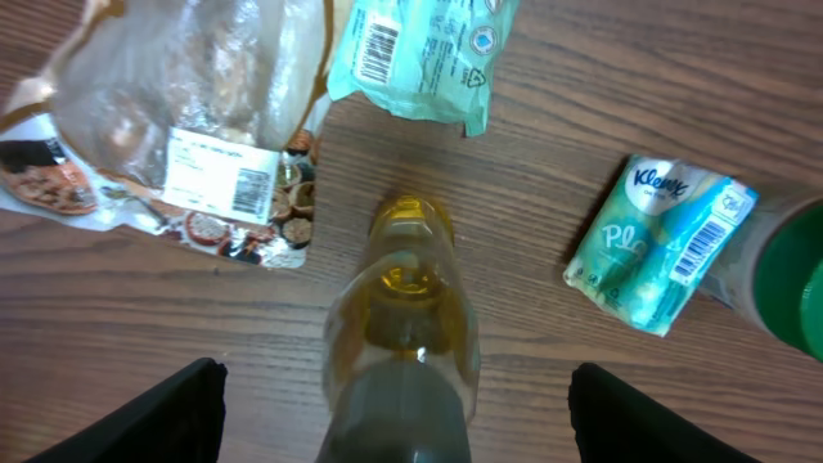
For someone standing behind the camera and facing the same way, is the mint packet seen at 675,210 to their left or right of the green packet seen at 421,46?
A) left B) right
B
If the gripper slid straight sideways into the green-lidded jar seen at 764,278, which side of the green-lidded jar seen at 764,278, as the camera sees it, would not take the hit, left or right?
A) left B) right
B
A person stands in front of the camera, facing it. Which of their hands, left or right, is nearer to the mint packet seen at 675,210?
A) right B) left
B
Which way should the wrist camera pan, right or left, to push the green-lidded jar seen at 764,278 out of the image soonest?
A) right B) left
B
